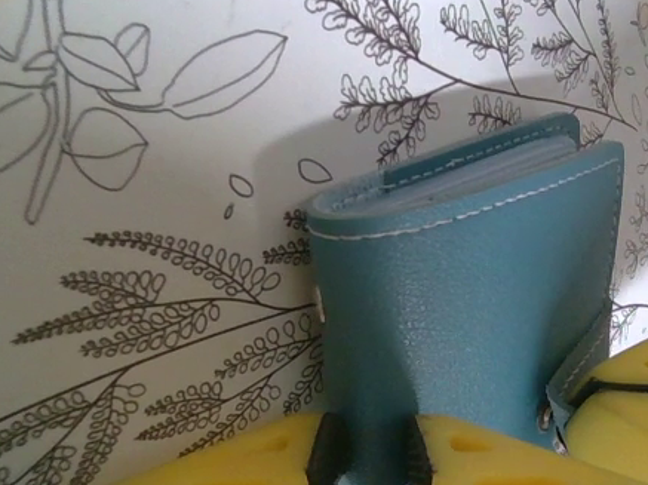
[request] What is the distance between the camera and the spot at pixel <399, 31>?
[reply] approximately 9.6 cm
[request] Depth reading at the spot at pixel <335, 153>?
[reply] approximately 9.3 cm
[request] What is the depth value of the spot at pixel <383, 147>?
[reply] approximately 9.9 cm
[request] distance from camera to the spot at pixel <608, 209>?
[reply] approximately 10.9 cm
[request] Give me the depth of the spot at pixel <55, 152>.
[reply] approximately 6.7 cm
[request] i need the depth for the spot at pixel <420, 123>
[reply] approximately 10.4 cm
